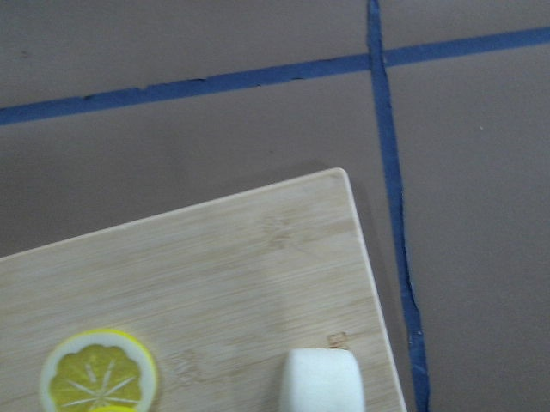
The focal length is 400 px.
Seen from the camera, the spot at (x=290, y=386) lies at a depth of 7.3in.
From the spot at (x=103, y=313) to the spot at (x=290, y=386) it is 4.1in.
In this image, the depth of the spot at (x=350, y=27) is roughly 9.0in.
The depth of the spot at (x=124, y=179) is 8.8in.
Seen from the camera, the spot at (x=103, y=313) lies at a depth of 8.3in.
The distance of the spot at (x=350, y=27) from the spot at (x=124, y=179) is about 6.1in.
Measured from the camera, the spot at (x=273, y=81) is 8.9in away.
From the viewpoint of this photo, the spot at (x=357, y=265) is 8.4in away.
